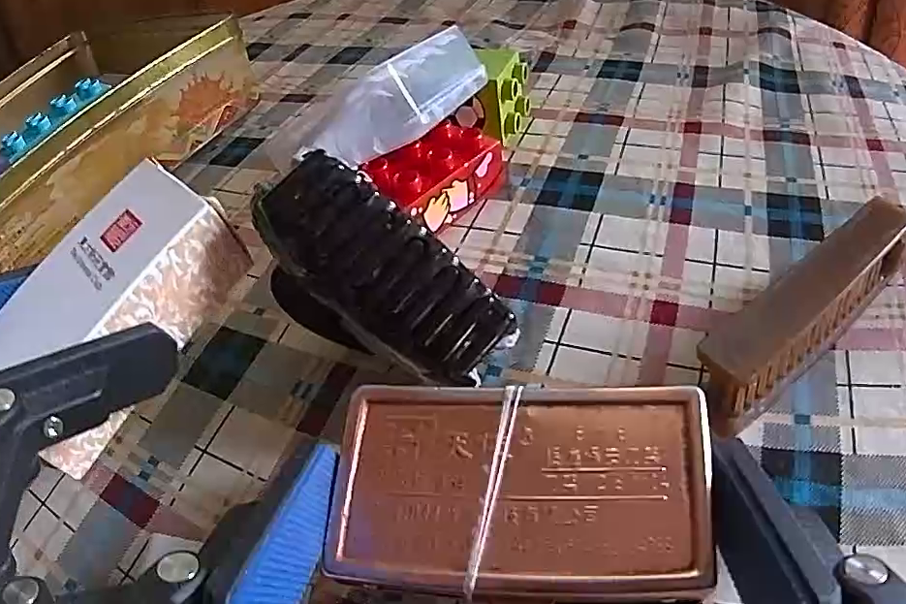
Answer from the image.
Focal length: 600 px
Ignore everything else; how wide is the black ribbed wheel, in cm?
=> 3.0 cm
I'm trying to figure out if the brown harmonica or the copper tin is closer to the camera. Which?
=> the copper tin
From where this photo was taken, how far away is the green brick at pixel <505, 93>, in cm?
=> 22.6 cm
which is nearer, the red brick at pixel <437, 174> or the plaid cloth
=> the red brick
